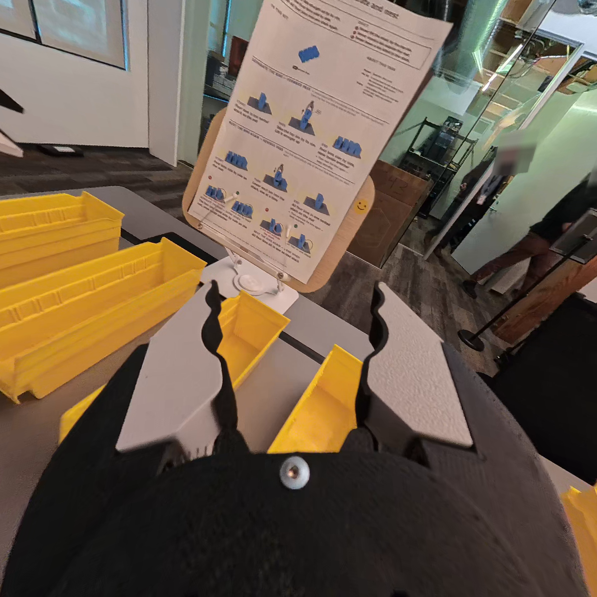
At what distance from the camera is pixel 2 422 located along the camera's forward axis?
28.5cm

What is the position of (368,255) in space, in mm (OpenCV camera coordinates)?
(786, -482, 2822)

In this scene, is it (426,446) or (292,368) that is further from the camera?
(292,368)

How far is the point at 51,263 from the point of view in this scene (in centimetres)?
42.7

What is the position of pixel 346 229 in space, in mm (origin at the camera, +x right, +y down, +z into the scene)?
(83, -121, 437)

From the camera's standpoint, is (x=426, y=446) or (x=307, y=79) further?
(x=307, y=79)

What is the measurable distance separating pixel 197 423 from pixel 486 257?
4.632m

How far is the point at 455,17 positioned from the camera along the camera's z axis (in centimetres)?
390.9

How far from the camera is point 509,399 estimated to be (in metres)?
0.695

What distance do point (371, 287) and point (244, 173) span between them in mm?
2147

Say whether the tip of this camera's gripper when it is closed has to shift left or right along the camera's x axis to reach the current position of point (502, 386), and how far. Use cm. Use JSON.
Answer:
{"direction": "right", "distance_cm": 56.5}

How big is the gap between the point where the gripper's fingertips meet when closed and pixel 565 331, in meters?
0.830

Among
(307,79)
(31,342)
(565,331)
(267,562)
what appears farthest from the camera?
(565,331)

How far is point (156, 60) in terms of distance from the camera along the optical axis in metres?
2.591

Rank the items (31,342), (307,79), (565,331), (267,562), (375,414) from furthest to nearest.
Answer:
(565,331), (307,79), (31,342), (375,414), (267,562)

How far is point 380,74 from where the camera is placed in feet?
1.281

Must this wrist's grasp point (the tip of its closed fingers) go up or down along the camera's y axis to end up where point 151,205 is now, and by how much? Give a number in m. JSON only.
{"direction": "up", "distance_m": 0.264}

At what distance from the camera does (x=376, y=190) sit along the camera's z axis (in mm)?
2498

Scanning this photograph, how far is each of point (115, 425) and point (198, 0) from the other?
3890mm

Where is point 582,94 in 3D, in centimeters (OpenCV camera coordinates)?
(343.3, -247.0, 303.0)

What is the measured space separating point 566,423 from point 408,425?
3.215ft

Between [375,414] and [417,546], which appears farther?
[375,414]

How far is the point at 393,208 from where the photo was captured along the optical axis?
250.4cm

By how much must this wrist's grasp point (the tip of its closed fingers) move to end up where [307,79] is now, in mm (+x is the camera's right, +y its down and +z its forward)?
(17, -350, 261)

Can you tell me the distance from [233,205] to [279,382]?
0.343 meters

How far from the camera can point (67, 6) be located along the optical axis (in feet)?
6.603

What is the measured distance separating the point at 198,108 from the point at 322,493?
3.923m
